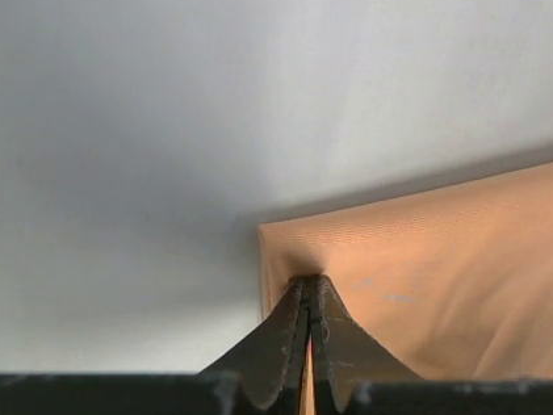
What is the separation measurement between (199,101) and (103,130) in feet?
0.07

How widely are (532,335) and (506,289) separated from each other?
0.187 feet

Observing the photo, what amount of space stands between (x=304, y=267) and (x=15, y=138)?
8.0cm

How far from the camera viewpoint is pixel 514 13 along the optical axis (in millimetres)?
136

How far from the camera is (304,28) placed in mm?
112

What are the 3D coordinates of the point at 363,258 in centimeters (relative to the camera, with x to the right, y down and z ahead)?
(2.7, 1.6, 15.6)

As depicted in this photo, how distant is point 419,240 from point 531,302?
0.10 meters

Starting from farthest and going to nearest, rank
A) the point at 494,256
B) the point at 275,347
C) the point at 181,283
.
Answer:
the point at 494,256
the point at 181,283
the point at 275,347

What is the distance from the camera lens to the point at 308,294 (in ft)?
0.42

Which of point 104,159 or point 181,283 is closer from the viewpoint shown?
point 104,159

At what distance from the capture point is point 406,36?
0.12m

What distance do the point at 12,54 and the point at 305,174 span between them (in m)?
0.07

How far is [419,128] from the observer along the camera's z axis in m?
0.14

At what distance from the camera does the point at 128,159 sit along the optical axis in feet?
0.36

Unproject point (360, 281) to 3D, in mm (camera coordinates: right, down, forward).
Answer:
(27, 24, 163)

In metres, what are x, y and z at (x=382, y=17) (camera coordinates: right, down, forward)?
(0.025, -0.044, 0.119)

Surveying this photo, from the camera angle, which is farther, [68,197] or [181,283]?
[181,283]

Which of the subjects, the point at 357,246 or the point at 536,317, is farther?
the point at 536,317

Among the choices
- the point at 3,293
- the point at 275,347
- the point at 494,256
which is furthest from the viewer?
the point at 494,256

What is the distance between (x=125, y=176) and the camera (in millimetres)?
112

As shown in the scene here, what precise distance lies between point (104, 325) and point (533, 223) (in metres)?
0.15

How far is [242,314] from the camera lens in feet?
0.49

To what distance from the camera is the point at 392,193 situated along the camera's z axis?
151mm
